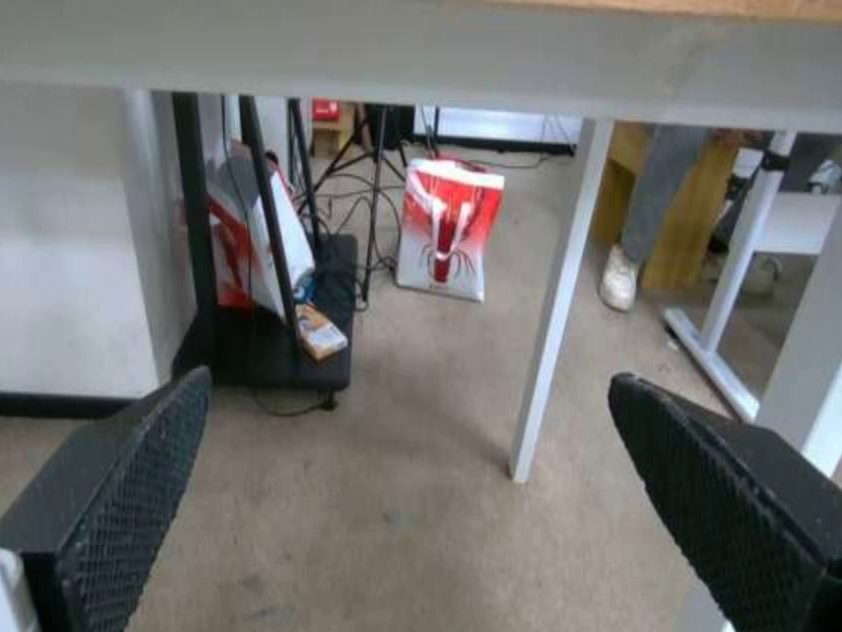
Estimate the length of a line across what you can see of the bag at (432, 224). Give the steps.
True size ≈ 27.3 cm
Opposite edges: (402, 219), (489, 235)
Apparent size = √((489 - 402)² + (235 - 219)²) = 88 px
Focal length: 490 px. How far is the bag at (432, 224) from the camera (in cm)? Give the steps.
Distance from the camera = focal length × true size / apparent size = 490 × 27.3 / 88 = 152.0 cm
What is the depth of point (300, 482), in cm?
103.0
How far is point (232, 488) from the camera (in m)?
1.005
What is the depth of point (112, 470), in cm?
7.8
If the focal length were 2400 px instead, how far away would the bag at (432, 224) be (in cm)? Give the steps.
Distance from the camera = focal length × true size / apparent size = 2400 × 27.3 / 88 = 744.5 cm
